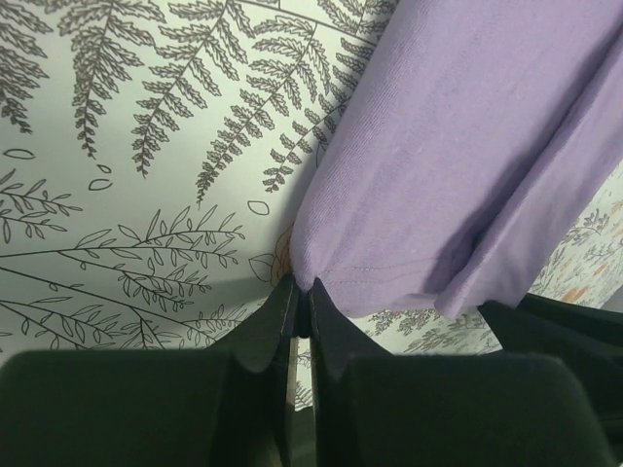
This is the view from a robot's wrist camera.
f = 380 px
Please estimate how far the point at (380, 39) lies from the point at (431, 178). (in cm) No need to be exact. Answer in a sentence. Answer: The segment joining the point at (380, 39) and the point at (431, 178) has a length of 7 cm.
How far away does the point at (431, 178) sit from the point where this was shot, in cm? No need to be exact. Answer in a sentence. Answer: Seen from the camera, the point at (431, 178) lies at a depth of 16 cm.
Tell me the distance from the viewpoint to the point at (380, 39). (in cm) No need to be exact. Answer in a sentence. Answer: The point at (380, 39) sits 11 cm from the camera.
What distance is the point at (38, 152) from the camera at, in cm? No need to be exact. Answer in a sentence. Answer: The point at (38, 152) has a depth from the camera of 8 cm.
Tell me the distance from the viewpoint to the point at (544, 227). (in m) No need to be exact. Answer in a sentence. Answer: Looking through the camera, the point at (544, 227) is about 0.24 m away.
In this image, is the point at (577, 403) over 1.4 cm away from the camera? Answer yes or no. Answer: Yes.
